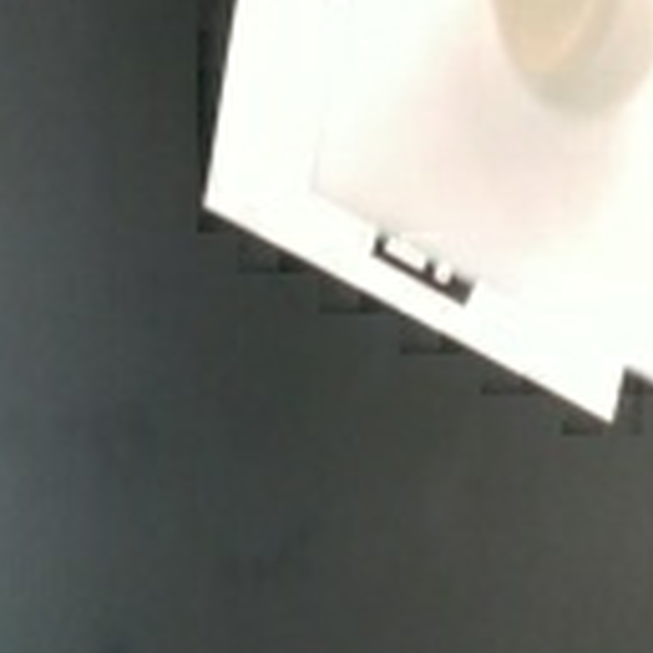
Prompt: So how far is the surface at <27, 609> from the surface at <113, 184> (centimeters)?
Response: about 5.8 centimeters

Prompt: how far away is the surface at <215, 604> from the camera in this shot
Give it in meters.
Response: about 0.177 meters

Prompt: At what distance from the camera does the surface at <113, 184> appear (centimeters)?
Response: about 16.2 centimeters

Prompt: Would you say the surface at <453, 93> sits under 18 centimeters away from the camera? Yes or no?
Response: yes

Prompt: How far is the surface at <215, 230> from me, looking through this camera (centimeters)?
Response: about 16.5 centimeters

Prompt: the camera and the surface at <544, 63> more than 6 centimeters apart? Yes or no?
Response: yes

